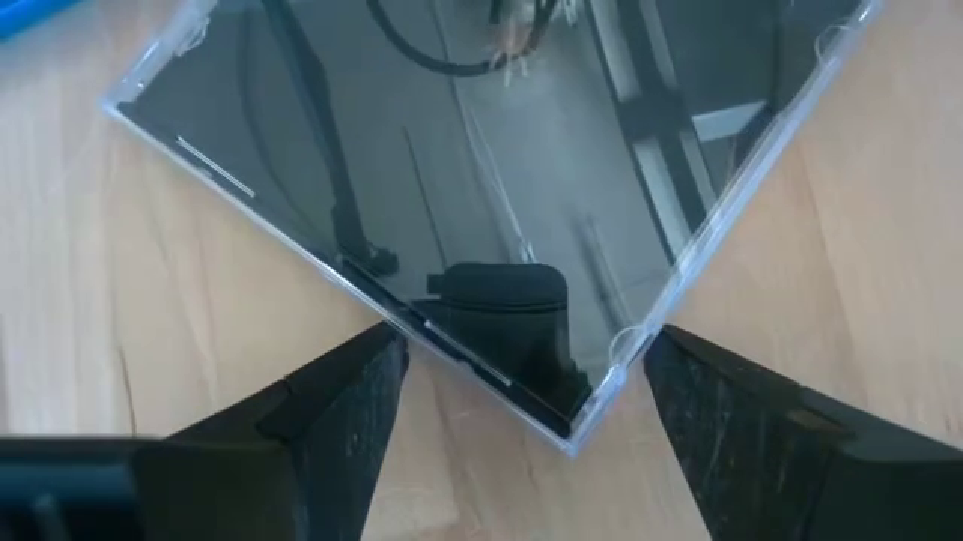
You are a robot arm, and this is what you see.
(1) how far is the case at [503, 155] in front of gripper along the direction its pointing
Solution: ~0.013 m.
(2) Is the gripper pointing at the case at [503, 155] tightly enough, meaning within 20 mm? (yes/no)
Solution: No.
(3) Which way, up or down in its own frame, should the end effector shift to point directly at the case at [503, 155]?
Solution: Up.
